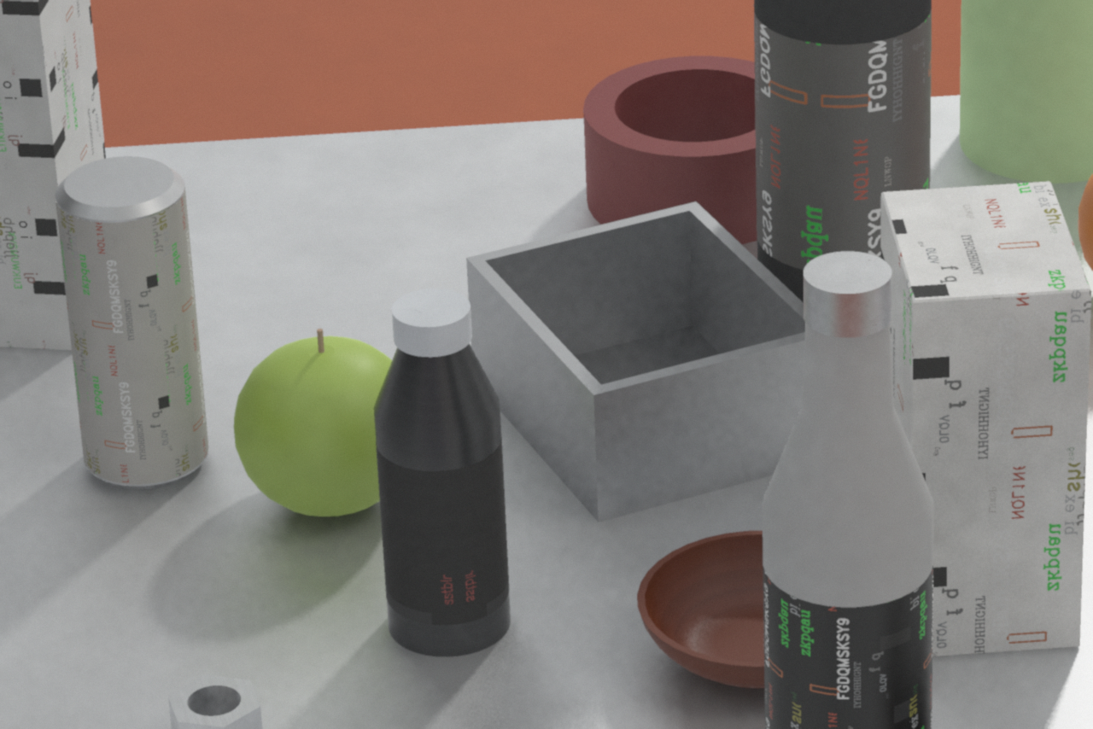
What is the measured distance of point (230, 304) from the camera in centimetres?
188.9

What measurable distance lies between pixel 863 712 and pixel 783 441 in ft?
0.932

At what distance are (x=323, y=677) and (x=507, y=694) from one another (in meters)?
0.074

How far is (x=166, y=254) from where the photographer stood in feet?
5.580

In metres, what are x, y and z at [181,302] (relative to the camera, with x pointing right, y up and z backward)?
(-0.150, 0.025, -1.717)

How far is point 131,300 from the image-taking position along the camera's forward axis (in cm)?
170.3

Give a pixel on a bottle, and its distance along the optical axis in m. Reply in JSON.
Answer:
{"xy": [441, 483], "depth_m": 1.595}

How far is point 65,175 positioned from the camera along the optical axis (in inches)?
71.87

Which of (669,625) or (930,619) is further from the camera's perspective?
(669,625)

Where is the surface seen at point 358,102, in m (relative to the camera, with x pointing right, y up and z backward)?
(-0.157, 0.219, -3.480)

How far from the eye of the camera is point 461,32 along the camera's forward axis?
3.589 metres

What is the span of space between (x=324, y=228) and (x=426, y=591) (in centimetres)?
36.6

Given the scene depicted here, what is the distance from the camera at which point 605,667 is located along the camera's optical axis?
5.329 ft

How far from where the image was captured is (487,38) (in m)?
3.577

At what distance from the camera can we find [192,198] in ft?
6.495

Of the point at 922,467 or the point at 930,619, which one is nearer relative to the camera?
the point at 930,619

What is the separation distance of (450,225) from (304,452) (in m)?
0.283

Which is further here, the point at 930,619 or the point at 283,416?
the point at 283,416
